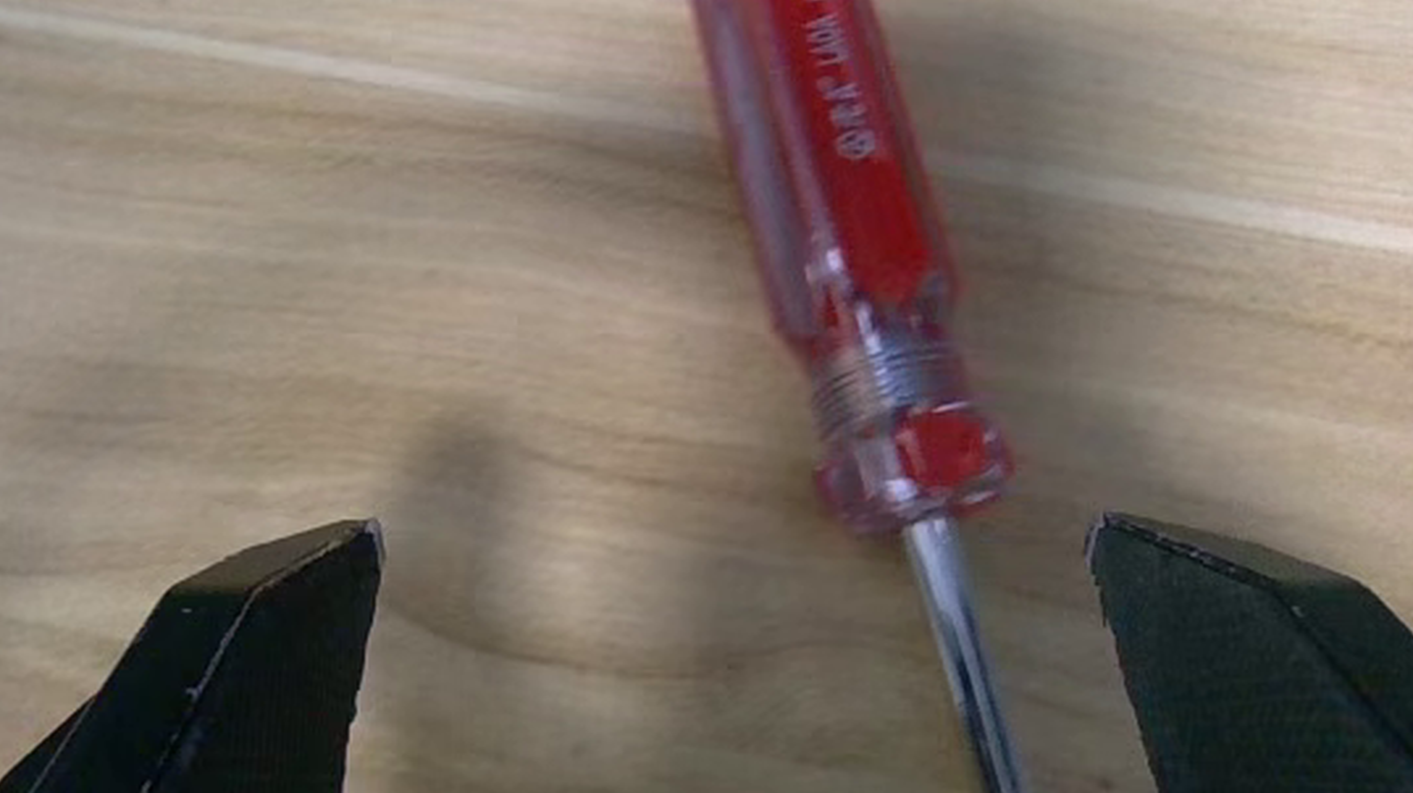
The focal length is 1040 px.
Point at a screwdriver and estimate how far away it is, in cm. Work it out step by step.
Position in the image: (847, 224)
Opposite edges: (829, 506), (1006, 455)
Span in the image = √((1006 − 829)² + (506 − 455)²) = 184 px
Real span ≈ 2.1 cm
Distance from the camera = focal length × real span ÷ span in the image = 1040 × 2.1 ÷ 184 = 11.9 cm
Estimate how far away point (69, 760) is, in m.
0.06
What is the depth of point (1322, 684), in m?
0.07
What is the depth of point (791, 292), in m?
0.13
